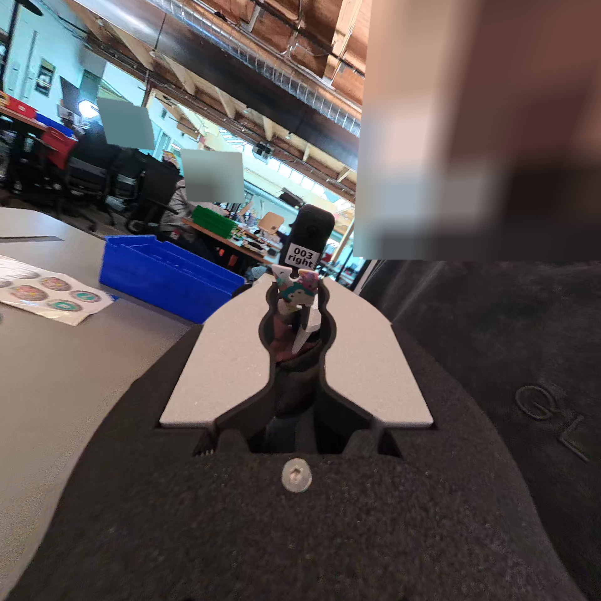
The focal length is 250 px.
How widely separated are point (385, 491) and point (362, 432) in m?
0.013

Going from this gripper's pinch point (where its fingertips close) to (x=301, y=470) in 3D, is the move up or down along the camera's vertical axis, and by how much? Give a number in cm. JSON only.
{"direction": "down", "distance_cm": 4.4}

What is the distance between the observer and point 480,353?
22.4 cm

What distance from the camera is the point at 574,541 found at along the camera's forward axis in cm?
14.7

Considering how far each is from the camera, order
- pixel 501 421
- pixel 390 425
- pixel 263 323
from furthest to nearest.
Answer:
pixel 501 421, pixel 263 323, pixel 390 425

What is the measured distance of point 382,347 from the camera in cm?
8.4

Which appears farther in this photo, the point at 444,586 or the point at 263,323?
the point at 263,323

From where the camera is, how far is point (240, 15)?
3.237 meters

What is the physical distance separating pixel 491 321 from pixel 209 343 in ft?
0.813

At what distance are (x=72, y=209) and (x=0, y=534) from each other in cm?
361.2

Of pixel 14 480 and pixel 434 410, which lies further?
pixel 14 480

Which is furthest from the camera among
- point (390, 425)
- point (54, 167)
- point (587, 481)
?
point (54, 167)

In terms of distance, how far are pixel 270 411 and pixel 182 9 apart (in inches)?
188.88

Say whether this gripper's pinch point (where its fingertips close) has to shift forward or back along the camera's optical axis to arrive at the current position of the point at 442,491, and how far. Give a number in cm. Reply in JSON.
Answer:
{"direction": "back", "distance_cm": 9.6}

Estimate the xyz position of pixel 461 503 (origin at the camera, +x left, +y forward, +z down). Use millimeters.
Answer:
(-29, 45, 36)

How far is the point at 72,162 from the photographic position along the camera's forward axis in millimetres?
2296

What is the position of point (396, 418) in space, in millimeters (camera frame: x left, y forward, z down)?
(-24, 63, 30)

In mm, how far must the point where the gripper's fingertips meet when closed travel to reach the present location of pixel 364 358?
73

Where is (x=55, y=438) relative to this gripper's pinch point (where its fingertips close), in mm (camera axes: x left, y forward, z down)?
(235, 100, 142)

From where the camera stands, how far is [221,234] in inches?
73.00

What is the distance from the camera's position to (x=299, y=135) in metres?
4.039

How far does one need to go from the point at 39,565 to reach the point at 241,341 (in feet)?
0.190

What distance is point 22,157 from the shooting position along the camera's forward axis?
2473 mm

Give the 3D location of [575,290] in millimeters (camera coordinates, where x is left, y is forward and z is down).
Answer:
(-195, 179, -7)

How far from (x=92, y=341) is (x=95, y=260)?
1.166 feet

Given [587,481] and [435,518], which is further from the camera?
[587,481]

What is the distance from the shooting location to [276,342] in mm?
289
